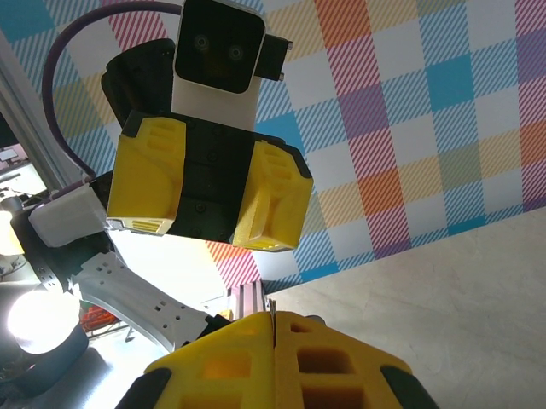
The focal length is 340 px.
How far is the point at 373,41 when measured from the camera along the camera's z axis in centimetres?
60.4

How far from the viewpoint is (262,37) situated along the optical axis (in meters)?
0.173

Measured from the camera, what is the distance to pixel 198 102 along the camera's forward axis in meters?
0.186

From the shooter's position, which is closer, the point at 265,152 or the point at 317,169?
the point at 265,152

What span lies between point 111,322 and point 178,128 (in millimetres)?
796

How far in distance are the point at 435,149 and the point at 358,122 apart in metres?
0.177

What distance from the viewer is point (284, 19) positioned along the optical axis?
581 millimetres

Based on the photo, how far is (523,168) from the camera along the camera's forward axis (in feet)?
2.354

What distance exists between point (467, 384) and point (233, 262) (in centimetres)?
47.8

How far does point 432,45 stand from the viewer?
0.613 m

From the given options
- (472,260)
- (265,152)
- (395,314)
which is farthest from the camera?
(472,260)

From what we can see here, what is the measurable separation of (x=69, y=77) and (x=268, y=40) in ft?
1.886

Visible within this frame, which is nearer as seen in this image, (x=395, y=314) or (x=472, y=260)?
(x=395, y=314)

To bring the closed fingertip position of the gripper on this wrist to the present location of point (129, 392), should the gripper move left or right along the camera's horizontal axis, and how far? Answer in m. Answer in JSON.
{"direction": "left", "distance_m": 0.026}

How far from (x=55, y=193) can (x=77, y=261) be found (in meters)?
0.095

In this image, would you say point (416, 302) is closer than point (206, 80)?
No

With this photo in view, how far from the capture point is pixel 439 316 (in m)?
0.518

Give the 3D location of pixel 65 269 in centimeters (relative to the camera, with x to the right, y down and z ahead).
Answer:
(-26.1, 8.2, 42.7)

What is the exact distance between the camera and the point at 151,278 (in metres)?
0.749

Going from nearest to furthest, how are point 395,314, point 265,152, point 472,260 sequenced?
1. point 265,152
2. point 395,314
3. point 472,260

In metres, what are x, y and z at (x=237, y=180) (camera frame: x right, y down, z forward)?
(-0.018, -0.015, 0.194)

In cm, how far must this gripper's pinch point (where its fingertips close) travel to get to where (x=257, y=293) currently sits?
65.2

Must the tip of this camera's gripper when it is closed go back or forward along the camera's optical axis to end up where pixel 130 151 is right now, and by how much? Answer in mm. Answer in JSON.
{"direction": "forward", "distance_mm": 33}

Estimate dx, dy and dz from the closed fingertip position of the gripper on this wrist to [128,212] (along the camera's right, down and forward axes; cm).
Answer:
(-5.3, -3.3, 3.1)

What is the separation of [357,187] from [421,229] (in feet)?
0.624

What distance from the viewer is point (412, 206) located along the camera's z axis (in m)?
0.729

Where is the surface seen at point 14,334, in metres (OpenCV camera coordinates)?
(-0.419, 0.212, 0.546)
